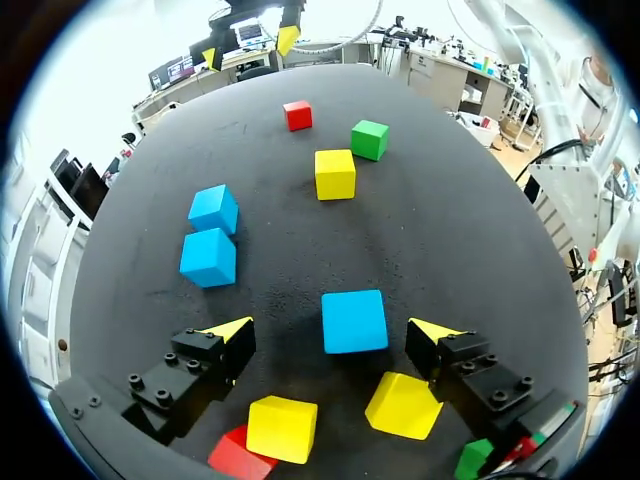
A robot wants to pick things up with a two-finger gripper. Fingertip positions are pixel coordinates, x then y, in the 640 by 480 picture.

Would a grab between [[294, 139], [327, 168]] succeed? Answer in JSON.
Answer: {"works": false, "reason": "finger_hits_object"}

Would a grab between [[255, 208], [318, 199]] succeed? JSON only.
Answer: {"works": false, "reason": "finger_hits_object"}

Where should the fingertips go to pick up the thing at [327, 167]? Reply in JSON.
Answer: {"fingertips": [[305, 184], [365, 179]]}

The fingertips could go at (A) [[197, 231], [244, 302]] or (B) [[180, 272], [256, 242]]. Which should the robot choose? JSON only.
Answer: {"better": "B", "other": "blocked"}

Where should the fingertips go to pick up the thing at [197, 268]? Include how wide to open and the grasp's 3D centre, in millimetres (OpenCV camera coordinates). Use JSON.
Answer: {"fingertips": [[181, 252], [263, 273]], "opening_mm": 83, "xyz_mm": [-84, 13, 140]}

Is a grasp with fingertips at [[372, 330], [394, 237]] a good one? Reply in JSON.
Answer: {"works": false, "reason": "finger_hits_object"}

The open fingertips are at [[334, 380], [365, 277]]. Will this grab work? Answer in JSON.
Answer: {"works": true}

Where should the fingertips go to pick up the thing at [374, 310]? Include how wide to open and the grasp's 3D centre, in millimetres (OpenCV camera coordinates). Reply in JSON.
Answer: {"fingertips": [[306, 329], [395, 323]], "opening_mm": 52, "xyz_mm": [13, 48, 115]}

